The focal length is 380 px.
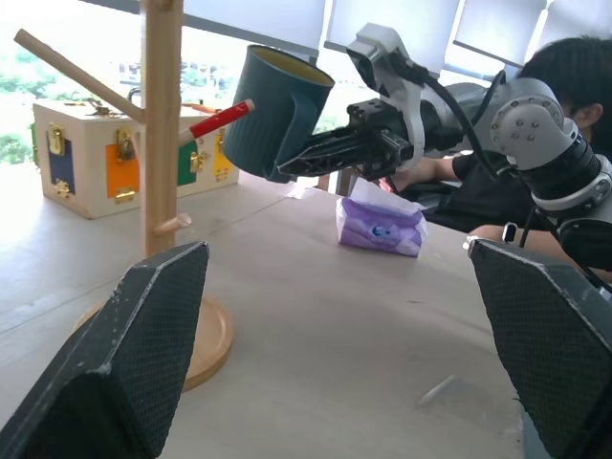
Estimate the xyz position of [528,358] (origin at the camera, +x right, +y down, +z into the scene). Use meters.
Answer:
(0.044, 0.026, 0.074)

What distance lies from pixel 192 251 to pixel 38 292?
315mm

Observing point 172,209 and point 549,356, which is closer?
point 549,356

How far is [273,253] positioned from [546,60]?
0.752 metres

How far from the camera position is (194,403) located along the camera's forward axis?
9.73 inches

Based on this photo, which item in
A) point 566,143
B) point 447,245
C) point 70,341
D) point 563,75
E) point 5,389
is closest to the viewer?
point 70,341

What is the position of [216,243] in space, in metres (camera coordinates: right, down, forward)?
(-0.113, 0.016, 0.475)

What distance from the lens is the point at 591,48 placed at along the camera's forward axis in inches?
30.58

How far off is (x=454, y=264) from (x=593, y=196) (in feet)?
0.806

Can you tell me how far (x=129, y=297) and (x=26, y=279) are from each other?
35.2cm

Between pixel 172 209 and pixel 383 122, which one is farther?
pixel 383 122

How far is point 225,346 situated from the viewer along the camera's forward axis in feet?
0.950

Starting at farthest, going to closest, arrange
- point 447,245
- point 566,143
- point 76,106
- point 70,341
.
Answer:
1. point 447,245
2. point 76,106
3. point 566,143
4. point 70,341

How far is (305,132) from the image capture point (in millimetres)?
296

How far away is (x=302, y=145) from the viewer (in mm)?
301

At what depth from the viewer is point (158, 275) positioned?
0.232 ft

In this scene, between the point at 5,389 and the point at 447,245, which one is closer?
the point at 5,389

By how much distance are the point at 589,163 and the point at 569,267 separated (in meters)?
0.308

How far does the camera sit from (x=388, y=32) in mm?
265

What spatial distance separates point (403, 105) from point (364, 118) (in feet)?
0.101

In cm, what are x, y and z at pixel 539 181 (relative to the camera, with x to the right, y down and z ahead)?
(20.3, -4.3, 32.5)

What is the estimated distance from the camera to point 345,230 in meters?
0.520

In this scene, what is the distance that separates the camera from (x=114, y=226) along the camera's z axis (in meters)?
0.459
